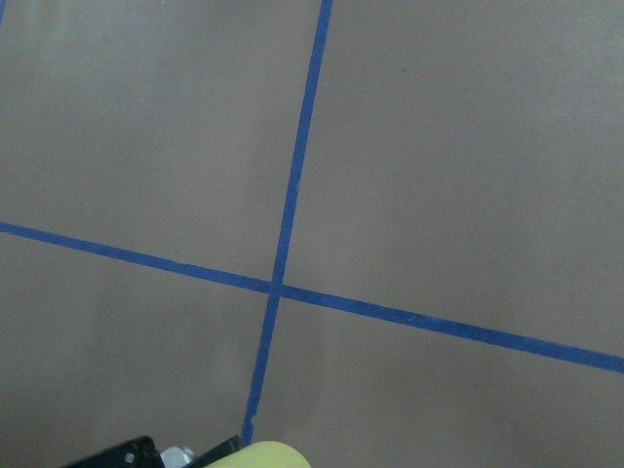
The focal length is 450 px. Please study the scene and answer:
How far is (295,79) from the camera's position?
38.0 cm

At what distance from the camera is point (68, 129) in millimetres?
454

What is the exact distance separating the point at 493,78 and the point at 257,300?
0.811ft

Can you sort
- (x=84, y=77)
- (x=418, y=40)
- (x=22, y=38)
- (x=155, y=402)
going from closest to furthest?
(x=418, y=40) < (x=155, y=402) < (x=84, y=77) < (x=22, y=38)

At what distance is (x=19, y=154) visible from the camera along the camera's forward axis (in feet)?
1.547

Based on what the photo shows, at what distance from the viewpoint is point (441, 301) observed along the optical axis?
321 millimetres

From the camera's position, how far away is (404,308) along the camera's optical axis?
1.079 ft

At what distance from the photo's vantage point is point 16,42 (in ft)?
1.623

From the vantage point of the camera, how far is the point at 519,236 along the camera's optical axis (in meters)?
0.310

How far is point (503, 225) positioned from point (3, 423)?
489mm

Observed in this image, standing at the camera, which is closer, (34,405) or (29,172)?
(34,405)

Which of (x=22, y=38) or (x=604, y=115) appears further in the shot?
(x=22, y=38)

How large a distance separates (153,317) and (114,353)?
0.052 meters

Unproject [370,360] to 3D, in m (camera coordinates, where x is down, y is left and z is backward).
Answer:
(0.094, -0.043, -0.332)

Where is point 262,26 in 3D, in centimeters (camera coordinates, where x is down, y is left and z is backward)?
(-18.1, 4.4, -39.7)

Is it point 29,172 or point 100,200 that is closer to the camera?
point 100,200

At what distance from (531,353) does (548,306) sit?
0.033m

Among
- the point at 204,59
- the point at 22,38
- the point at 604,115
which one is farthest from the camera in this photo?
the point at 22,38

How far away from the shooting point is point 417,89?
0.345 metres

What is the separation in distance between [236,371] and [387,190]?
18.9cm

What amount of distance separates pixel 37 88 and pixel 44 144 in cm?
6.6

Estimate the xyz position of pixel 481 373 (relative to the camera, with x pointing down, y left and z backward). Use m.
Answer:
(0.097, -0.115, -0.307)

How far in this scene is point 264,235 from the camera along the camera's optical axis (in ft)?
1.219
